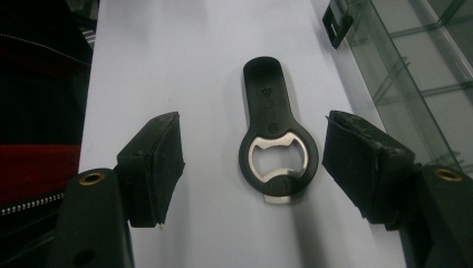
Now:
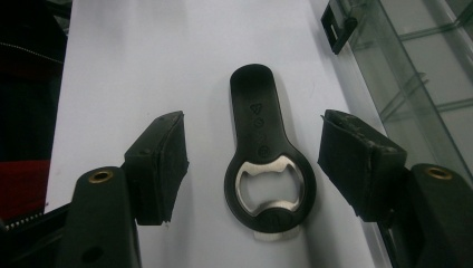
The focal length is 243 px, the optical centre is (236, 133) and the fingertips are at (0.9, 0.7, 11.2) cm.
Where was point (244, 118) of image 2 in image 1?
[256, 101]
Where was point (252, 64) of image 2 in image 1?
[262, 56]
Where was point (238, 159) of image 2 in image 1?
[250, 134]
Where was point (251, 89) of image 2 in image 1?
[262, 77]
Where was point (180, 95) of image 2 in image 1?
[198, 83]
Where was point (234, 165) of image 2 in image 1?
[247, 140]
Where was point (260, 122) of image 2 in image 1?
[269, 103]
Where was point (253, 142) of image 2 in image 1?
[264, 120]
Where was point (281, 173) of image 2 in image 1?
[288, 146]
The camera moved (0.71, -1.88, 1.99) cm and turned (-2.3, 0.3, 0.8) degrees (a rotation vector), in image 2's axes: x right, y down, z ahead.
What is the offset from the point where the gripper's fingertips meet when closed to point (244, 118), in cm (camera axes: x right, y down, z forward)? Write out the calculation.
In image 1: (256, 101)
Lens distortion: small
With the camera's turn undone = (256, 101) rotated by (2.3, -0.3, -0.8) degrees = (254, 91)
Parallax in y = 91 - 118 = -27 px
Pixels from centre = 91 - 133 = -42 px
Depth = (focal length * move down - pixels from centre * move ahead) / parallax = (243 * (-1.88) - (-42) * 1.99) / (-27) = (-456.84 - (-83.58)) / (-27) = -373.26 / (-27) = 13.8 cm
Right of the camera = (x - centre x) * depth / focal length = (244 - 236) * 13.8 / 243 = 0.5 cm
Down from the camera = (y - centre y) * depth / focal length = (118 - 133) * 13.8 / 243 = -0.9 cm
From the fingertips = (right, down, depth) - fingertips = (0.5, -0.9, 13.8) - (0.9, 0.7, 11.2) = (-0.4, -1.6, 2.6) cm
Would the fingertips close on that exact spot? no
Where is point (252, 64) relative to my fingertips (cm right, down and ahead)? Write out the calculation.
In image 1: (262, 56)
Lens distortion: small
With the camera's turn undone = (262, 56) rotated by (2.3, -0.3, -0.8) degrees = (260, 45)
Parallax in y = 45 - 64 = -19 px
Pixels from centre = 45 - 133 = -88 px
Depth = (focal length * move down - pixels from centre * move ahead) / parallax = (243 * (-1.88) - (-88) * 1.99) / (-19) = (-456.84 - (-175.12)) / (-19) = -281.72 / (-19) = 14.8 cm
Right of the camera = (x - centre x) * depth / focal length = (252 - 236) * 14.8 / 243 = 1.0 cm
Down from the camera = (y - centre y) * depth / focal length = (64 - 133) * 14.8 / 243 = -4.2 cm
From the fingertips = (right, down, depth) - fingertips = (1.0, -4.2, 14.8) - (0.9, 0.7, 11.2) = (0.1, -4.9, 3.6) cm
Would the fingertips close on that exact spot? no
